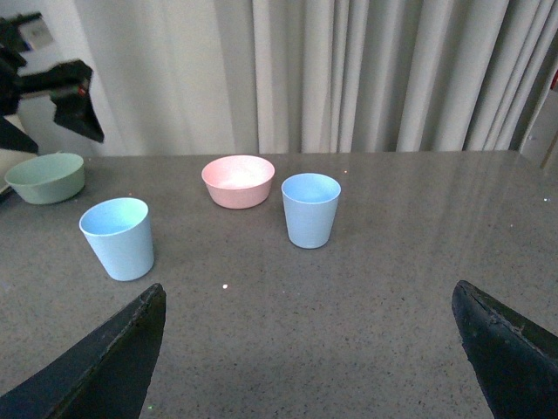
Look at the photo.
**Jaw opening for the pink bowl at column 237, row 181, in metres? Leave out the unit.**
0.111

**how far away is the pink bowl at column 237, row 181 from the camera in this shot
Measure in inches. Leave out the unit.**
24.8

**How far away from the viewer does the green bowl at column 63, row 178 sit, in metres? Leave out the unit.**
0.575

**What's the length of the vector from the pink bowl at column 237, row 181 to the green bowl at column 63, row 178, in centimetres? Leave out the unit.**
29.1

